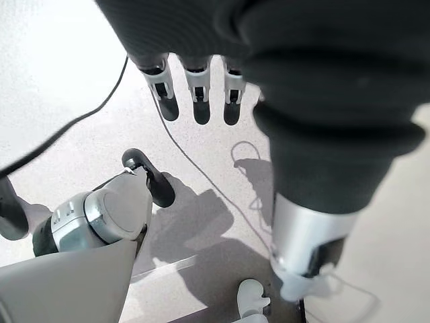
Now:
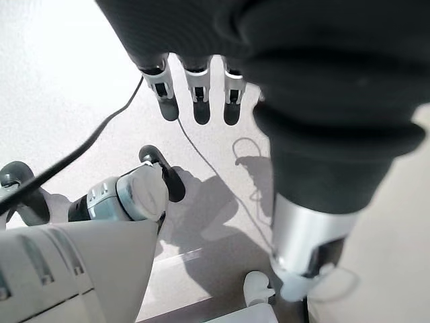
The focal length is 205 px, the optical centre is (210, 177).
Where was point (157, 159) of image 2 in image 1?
[142, 163]
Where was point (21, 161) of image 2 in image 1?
out of view
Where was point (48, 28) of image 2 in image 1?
[23, 28]
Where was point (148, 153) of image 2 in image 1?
[131, 156]
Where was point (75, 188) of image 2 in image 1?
[55, 195]
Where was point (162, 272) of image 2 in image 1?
[150, 284]
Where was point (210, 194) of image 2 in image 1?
[200, 198]
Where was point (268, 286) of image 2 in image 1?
[263, 296]
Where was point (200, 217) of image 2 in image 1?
[190, 223]
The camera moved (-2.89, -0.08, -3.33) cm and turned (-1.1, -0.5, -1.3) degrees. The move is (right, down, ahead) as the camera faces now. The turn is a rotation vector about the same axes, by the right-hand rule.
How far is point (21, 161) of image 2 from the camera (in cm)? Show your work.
Same point in image 1: out of view, so can't triangulate
Depth by eye ≈ 59.6 cm
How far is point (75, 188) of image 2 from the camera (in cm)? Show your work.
Same point in image 1: (55, 195)
Lens distortion: small
Corrected for the turn = (55, 195) rotated by (1.1, 0.5, 1.3) degrees = (58, 187)
Disparity in x = 58 - 75 = -17 px
Pixels from centre = 58 - 210 = -152 px
Depth = (focal length · move right - pixels from centre · move ahead) / disparity = (205 · (-2.89) - (-152) · (-3.33)) / (-17) = (-592.45 - 506.16) / (-17) = -1098.61 / (-17) = 64.6 cm
